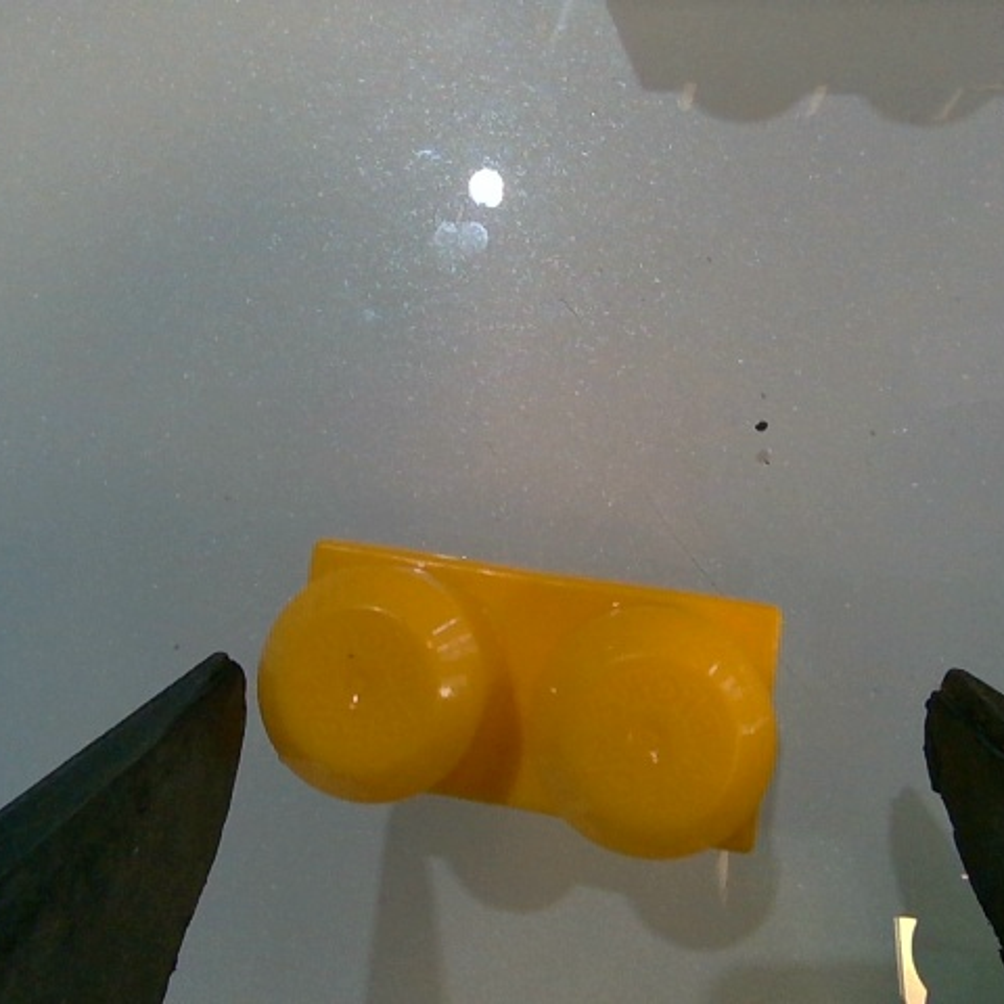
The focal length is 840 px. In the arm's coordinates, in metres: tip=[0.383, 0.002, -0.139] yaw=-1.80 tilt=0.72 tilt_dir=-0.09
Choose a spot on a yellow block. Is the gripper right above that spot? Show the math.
Yellow block: pixel (519, 701)
Going straight down, the gripper lands at: (579, 688)
Error right in the picture: about -0.007 m
Error up in the picture: about -0.002 m
Picture right, in the arm's axes = (cos(yaw), sin(yaw)) = (cos(-1.80), sin(-1.80)) = (-0.227, -0.974)
Picture up, in the arm's axes = (-sin(yaw), cos(yaw)) = (0.974, -0.227)
Move = error right * picture right + error up * picture up = -0.007 * (-0.227, -0.974) + (-0.002) * (0.974, -0.227) = (0.000, 0.007) m
New position = tip + move = (0.383, 0.002) + (0.000, 0.007) = (0.383, 0.009) m
Length of the move = sqrt(0.000^2 + 0.007^2) = 0.007 m
Lined up (within 0.02 m)? 0.007 < 0.02, so yes
